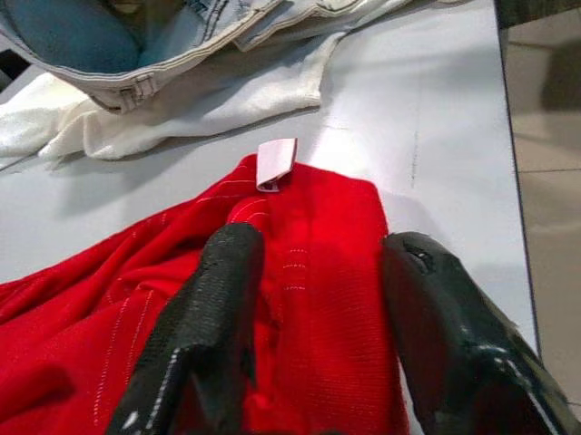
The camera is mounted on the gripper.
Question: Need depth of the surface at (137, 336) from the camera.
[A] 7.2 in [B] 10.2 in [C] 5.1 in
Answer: [C]

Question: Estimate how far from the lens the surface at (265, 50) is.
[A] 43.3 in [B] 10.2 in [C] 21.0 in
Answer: [B]

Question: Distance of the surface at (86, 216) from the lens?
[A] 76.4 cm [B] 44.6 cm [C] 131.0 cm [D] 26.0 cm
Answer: [D]

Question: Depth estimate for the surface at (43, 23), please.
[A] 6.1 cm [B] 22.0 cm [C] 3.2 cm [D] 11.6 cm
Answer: [B]

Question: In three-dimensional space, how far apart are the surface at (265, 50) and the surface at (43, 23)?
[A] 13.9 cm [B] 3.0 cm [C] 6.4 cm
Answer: [A]

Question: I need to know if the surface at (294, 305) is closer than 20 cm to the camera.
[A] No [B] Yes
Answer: [B]

